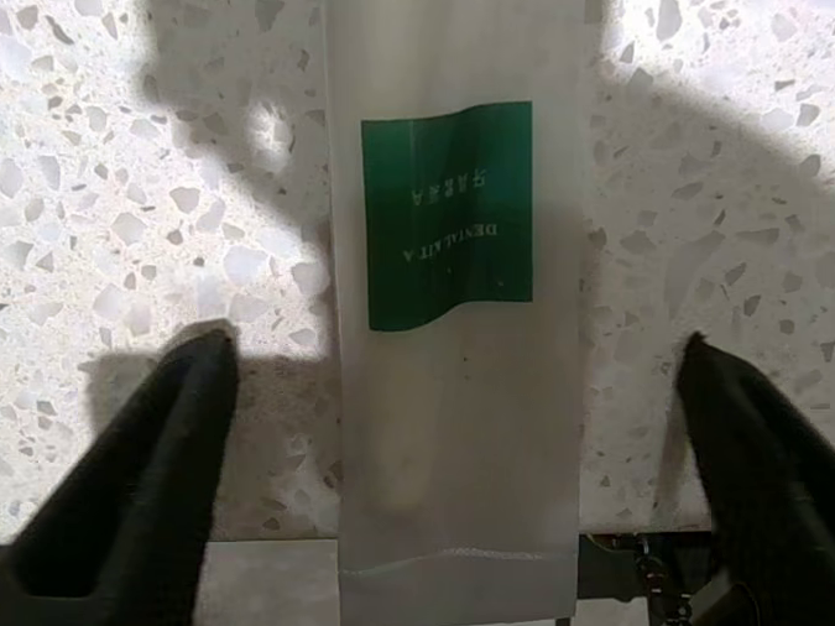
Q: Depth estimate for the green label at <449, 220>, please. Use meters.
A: 0.12m
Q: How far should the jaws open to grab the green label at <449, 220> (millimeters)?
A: 24mm
